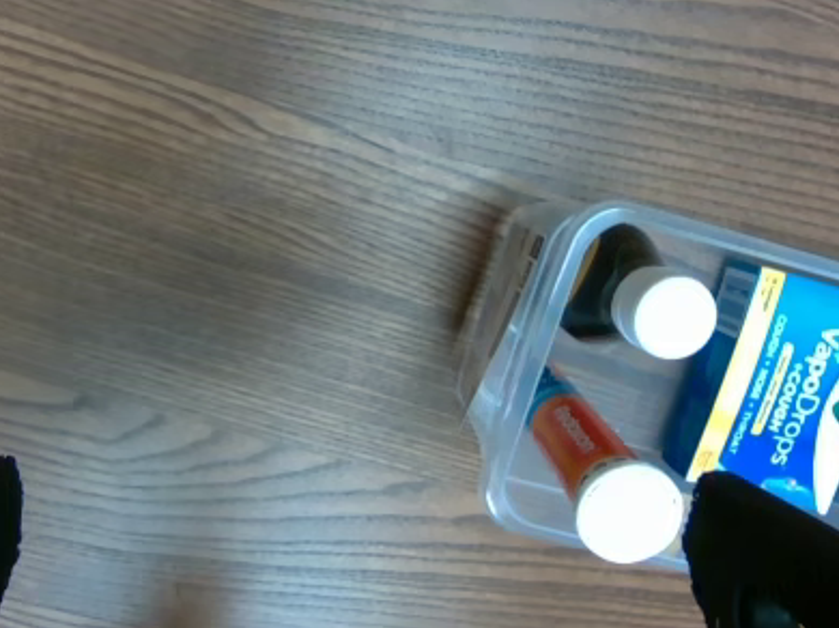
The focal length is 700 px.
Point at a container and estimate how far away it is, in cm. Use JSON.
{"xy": [629, 383], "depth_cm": 36.8}
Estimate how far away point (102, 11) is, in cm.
31.2
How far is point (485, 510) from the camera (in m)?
0.373
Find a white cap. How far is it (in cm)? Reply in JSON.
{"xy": [661, 302], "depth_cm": 23.7}
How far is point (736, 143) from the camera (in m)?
0.350
